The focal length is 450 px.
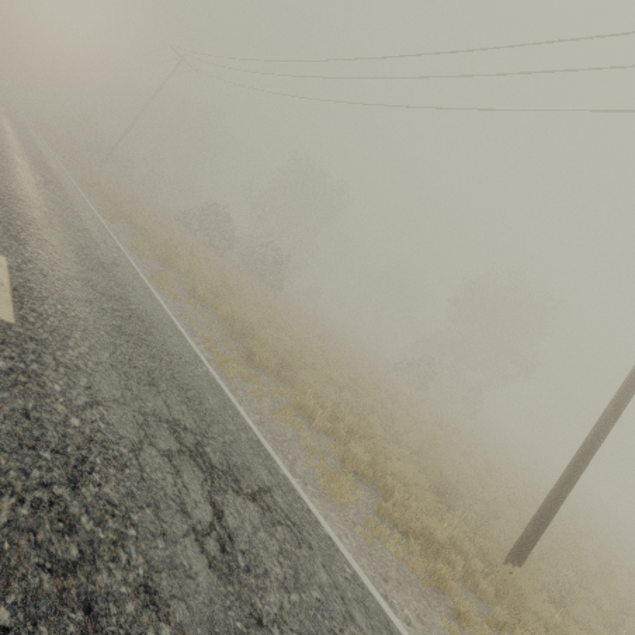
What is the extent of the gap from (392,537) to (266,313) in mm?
13374

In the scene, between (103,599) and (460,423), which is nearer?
(103,599)

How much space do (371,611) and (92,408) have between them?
3502 mm

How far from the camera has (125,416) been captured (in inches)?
198

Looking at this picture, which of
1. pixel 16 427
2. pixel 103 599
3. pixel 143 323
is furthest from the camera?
pixel 143 323

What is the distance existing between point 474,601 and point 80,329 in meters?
6.96

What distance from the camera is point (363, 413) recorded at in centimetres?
1357

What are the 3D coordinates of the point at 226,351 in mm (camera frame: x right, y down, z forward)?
(-2169, 782, 11105)

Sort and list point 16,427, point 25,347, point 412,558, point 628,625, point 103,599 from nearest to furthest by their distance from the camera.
point 103,599
point 16,427
point 25,347
point 412,558
point 628,625

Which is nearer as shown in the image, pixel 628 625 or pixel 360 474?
pixel 360 474

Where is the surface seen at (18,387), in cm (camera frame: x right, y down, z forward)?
(-272, 61, 430)

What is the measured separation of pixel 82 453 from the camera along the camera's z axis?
13.3ft

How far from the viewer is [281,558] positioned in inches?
180

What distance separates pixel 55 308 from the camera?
639 cm

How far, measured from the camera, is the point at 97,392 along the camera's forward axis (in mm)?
5094

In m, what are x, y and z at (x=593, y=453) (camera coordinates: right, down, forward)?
(5.12, 2.47, 8.35)

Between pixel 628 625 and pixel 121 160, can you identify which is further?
pixel 121 160

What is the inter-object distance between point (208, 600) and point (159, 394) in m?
3.07

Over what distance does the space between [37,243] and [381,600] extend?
26.6 feet
